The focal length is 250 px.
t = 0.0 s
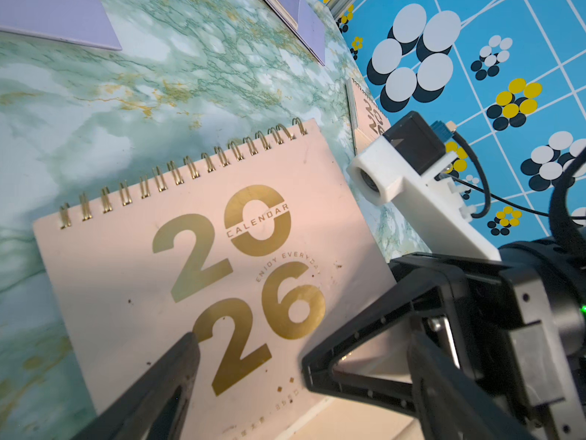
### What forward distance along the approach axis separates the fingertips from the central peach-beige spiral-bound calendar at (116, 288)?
0.024 meters

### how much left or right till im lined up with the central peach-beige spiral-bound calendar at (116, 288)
0.085 meters to the left

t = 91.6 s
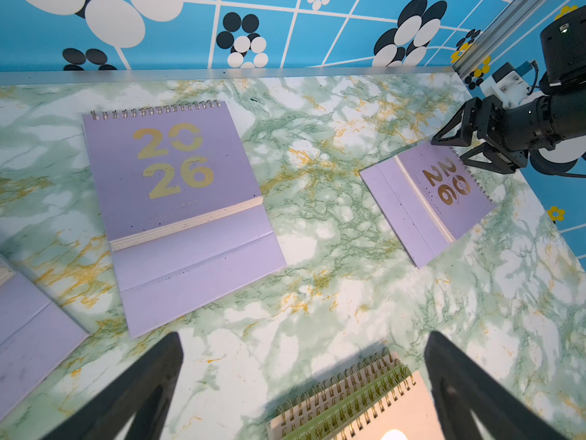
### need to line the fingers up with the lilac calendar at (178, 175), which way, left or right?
left

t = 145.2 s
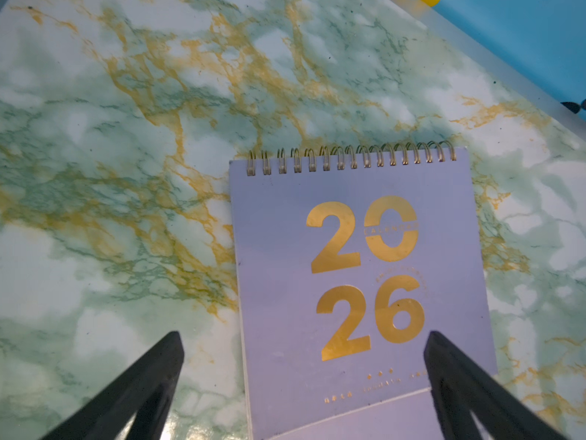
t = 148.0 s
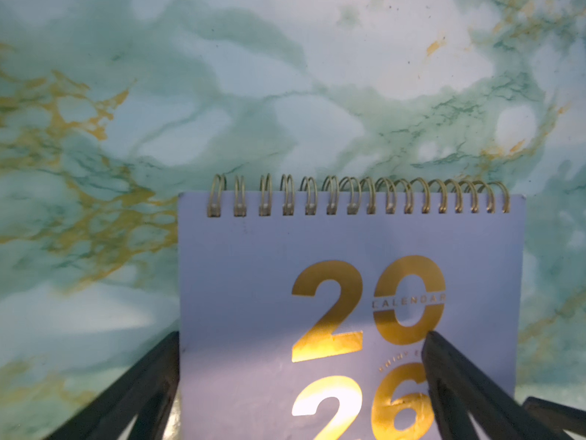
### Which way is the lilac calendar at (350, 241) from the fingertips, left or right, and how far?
0.021 meters to the right

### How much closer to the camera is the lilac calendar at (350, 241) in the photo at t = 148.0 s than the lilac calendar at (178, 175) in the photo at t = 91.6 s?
0.165 meters

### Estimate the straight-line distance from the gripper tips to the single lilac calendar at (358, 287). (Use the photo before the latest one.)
0.066 meters

